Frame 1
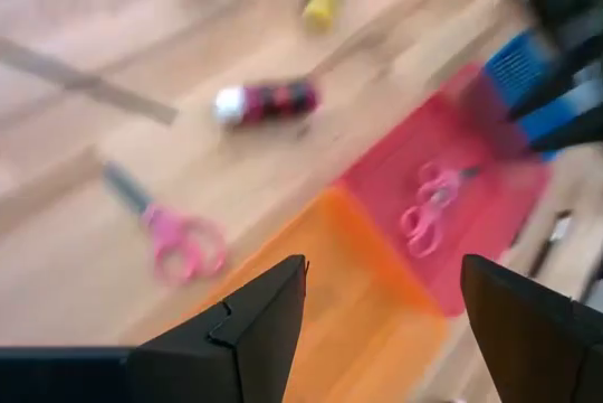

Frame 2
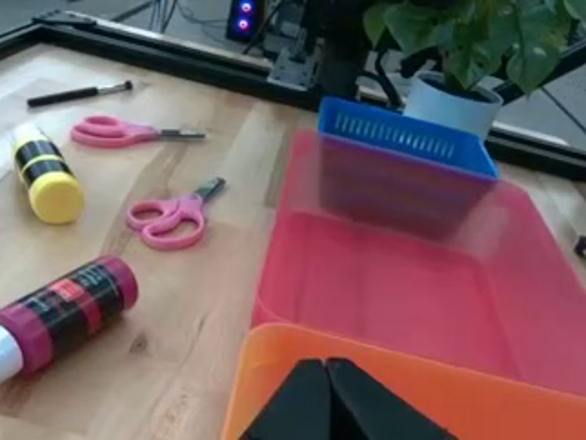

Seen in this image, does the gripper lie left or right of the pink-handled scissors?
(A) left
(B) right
(B) right
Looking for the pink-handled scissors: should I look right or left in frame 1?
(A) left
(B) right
(B) right
